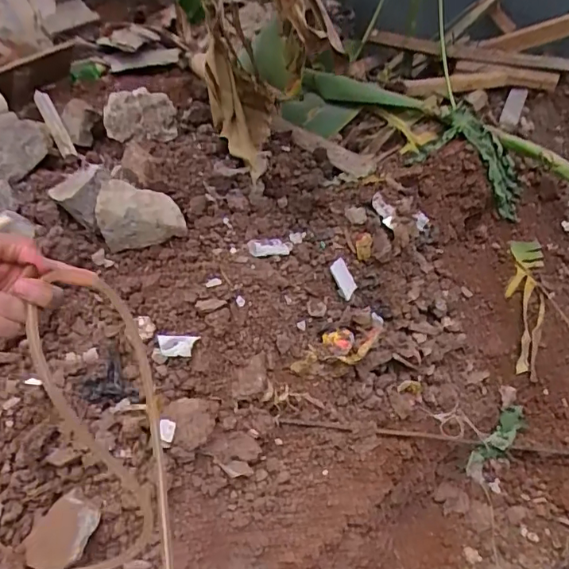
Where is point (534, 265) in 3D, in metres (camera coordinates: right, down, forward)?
(0.717, -0.056, 1.508)

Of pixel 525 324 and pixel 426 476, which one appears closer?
pixel 426 476

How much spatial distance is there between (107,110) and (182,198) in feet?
1.406

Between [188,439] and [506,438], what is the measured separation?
879 millimetres

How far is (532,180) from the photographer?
1.582 meters

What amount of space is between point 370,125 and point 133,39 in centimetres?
110.1

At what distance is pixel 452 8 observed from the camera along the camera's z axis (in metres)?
1.612

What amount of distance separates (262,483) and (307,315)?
1.167 feet

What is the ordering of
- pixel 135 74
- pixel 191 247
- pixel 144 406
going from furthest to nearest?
pixel 135 74 → pixel 191 247 → pixel 144 406

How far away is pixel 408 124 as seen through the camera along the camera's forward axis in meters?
1.557

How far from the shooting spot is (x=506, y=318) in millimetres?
1444

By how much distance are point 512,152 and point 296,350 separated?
0.947 metres

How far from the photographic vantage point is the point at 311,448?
1071 mm

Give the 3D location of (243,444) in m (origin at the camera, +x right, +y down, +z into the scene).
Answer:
(-0.077, 0.300, 0.984)

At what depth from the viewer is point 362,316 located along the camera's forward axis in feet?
3.844

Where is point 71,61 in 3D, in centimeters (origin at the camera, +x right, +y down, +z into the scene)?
(-82.4, -86.4, 204.5)

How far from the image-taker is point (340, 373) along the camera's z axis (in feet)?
3.735

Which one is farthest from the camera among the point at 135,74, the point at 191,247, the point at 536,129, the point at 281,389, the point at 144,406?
the point at 135,74

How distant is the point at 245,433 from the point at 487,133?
3.508 feet

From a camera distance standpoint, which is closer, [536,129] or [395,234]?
[395,234]

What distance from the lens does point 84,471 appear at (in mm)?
909

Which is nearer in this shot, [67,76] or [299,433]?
[299,433]

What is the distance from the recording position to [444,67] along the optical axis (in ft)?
5.147
